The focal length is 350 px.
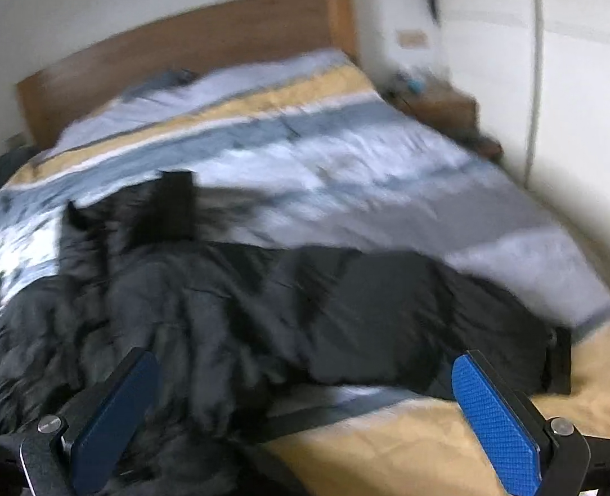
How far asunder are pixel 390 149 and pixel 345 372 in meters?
0.602

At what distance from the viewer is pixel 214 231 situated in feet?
1.936

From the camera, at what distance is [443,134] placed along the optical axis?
1456 millimetres

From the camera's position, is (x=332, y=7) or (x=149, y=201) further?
(x=332, y=7)

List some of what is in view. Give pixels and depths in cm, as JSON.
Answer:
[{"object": "small nightstand", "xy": [444, 107], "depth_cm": 144.0}]

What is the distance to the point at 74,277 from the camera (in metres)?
0.478

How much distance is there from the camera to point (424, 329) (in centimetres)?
30.6

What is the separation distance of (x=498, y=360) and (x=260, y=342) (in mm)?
235

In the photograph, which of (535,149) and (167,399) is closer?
(167,399)

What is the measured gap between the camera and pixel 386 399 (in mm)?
306

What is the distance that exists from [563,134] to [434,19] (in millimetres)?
1021

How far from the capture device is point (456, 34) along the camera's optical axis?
4.601 feet

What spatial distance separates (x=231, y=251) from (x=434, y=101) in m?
1.365

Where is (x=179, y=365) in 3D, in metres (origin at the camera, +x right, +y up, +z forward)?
(-0.131, -0.122, 0.334)

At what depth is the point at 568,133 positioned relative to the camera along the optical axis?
0.940 metres

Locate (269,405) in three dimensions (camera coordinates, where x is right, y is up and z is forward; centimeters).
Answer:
(-3.2, -14.2, 29.1)

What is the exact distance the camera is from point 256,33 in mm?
1417

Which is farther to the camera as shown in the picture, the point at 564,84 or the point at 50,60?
the point at 50,60
